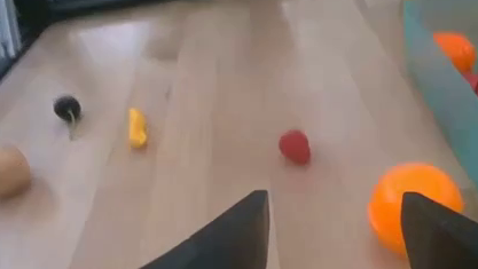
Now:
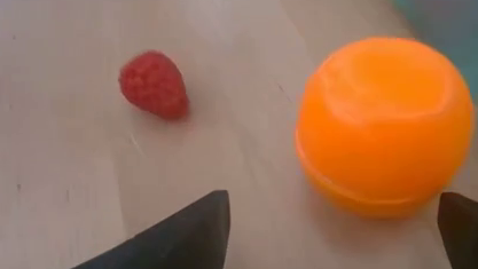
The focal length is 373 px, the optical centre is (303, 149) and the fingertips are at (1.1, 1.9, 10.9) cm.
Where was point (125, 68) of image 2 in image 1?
[284, 136]
